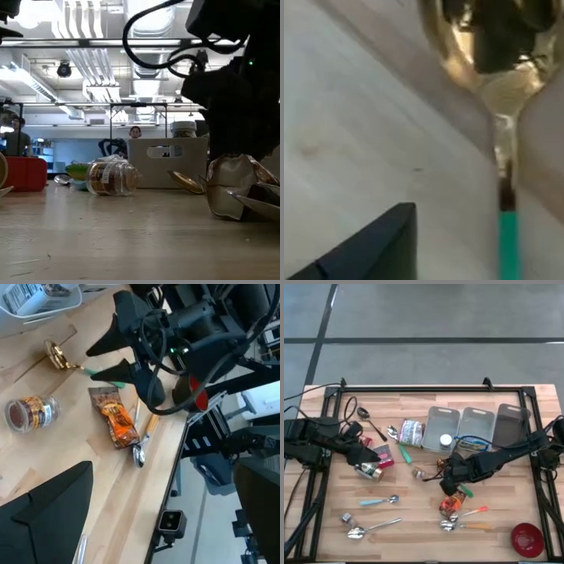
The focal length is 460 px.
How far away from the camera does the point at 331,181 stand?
139mm

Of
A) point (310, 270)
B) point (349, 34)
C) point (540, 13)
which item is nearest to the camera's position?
point (310, 270)

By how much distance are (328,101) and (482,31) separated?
0.052 m

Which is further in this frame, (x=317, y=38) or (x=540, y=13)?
(x=317, y=38)

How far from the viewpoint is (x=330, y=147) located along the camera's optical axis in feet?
0.457

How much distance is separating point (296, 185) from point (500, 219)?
62 mm

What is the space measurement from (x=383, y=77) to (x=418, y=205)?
0.038 m

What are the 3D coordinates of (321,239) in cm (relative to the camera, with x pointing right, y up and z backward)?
(-3.0, -3.0, -14.0)

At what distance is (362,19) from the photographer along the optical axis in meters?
0.137

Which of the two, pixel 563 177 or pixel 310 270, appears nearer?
pixel 310 270

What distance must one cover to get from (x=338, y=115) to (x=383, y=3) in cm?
3.5

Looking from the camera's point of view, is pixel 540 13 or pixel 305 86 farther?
pixel 305 86

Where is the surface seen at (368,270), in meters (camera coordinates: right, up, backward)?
(-0.008, -0.020, -0.072)

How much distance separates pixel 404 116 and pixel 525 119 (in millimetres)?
34

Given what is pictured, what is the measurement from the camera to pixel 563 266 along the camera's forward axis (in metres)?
0.123

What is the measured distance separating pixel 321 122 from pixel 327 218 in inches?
1.12

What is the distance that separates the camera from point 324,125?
140 mm

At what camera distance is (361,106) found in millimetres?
137

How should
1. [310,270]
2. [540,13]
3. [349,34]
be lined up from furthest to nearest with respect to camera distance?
[349,34], [540,13], [310,270]

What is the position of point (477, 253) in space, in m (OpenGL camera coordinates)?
(0.015, -0.032, -0.129)

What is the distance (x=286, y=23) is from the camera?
5.61 inches

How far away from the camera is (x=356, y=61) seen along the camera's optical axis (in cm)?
13.7

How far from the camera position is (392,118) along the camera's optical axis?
5.30 inches
